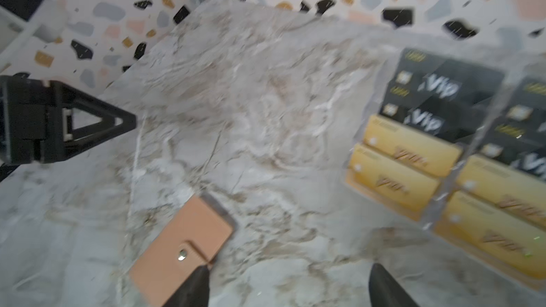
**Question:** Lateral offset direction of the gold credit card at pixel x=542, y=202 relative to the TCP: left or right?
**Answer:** right

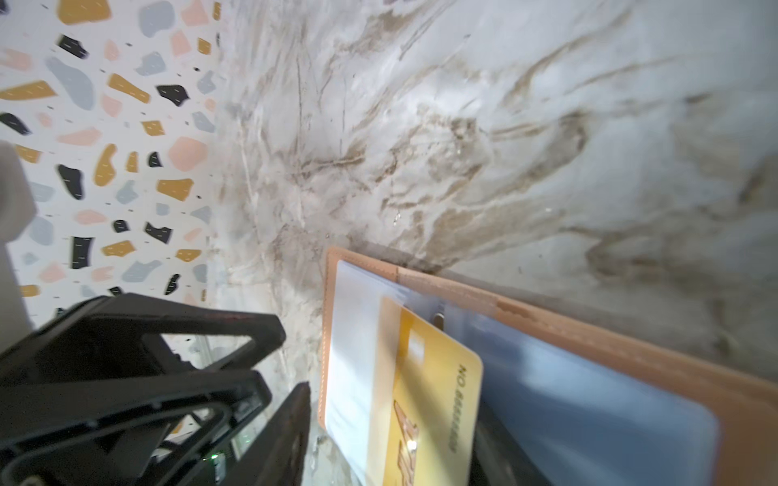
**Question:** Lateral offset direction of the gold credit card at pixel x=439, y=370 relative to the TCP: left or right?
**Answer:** right

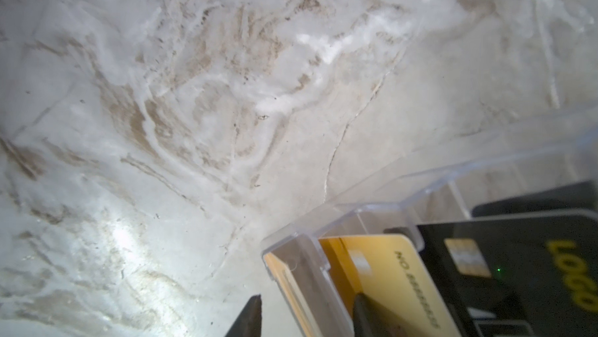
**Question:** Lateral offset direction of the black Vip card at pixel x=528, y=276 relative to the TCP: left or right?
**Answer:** right

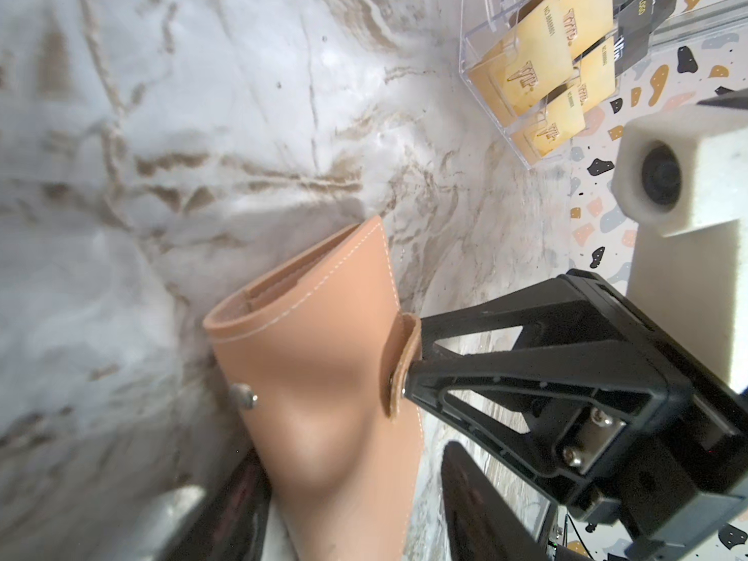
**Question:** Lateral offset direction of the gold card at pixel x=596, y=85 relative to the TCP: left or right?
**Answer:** right

